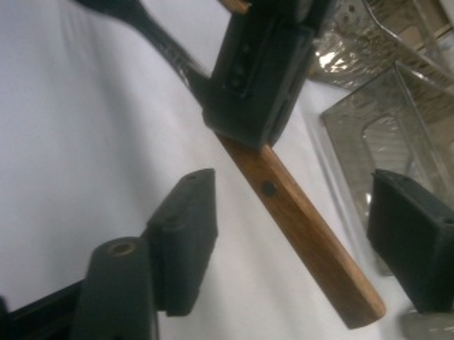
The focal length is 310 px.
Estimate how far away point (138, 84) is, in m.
0.16
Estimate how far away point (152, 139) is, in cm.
15.5
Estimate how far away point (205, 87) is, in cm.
10.2
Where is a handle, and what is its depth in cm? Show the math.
Position in the image: (353, 298)
Edges: (286, 236), (318, 214)
Size in pixels = sqrt((318 - 286)^2 + (236 - 214)^2) = 39 px
Actual size ≈ 1.4 cm
Depth = focal length * actual size / size in pixels = 310 * 1.4 / 39 = 11.1 cm
